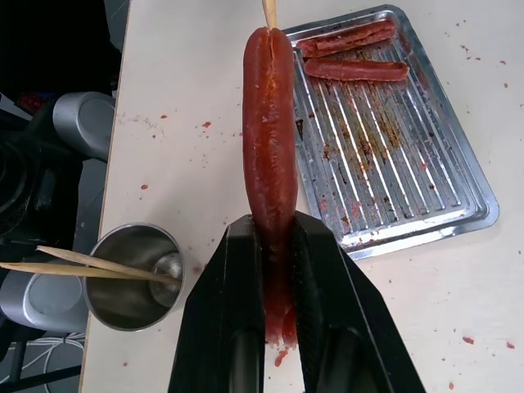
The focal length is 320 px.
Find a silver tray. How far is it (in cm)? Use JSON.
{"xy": [394, 179], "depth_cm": 26.8}
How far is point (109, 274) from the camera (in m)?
0.213
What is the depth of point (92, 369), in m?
0.255
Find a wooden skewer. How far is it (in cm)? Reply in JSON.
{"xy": [70, 255], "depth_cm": 19.1}
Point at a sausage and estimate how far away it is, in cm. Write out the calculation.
Position in the image: (366, 34)
Edge pixels: (302, 51), (394, 27)
Size in pixels = √((394 - 302)² + (51 - 27)²) = 95 px
Real size ≈ 8.9 cm
Depth = focal length × real size / size in pixels = 320 × 8.9 / 95 = 30.0 cm
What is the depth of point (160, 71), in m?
0.345
